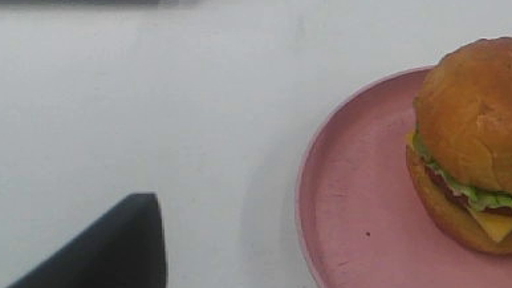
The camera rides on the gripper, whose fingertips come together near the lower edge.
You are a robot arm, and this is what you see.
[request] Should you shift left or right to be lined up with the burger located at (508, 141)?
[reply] right
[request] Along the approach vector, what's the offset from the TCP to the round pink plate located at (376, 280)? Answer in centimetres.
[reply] 20.9
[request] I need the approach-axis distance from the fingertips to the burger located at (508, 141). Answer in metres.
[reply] 0.200
